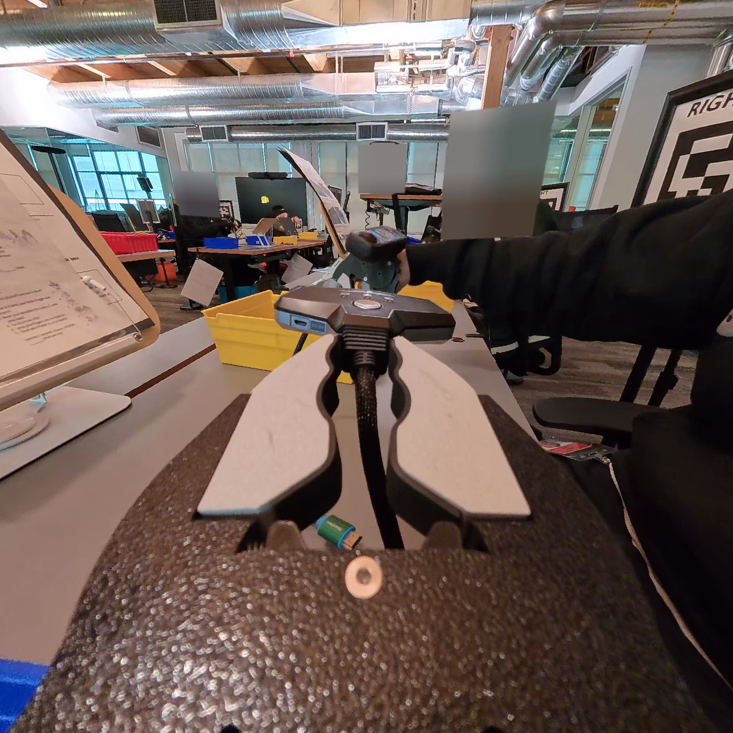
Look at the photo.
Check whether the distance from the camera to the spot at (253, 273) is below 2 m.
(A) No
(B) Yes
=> A
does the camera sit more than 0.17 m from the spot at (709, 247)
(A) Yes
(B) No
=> A
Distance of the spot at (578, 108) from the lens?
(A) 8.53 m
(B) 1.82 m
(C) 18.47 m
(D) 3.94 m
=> D
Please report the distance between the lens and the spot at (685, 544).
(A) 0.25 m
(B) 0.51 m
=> A
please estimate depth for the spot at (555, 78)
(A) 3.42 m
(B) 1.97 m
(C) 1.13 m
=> A
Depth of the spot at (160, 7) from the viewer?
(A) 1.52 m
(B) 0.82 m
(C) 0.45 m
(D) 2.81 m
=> D
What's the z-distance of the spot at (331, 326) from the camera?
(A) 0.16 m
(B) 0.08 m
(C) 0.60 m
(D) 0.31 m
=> A
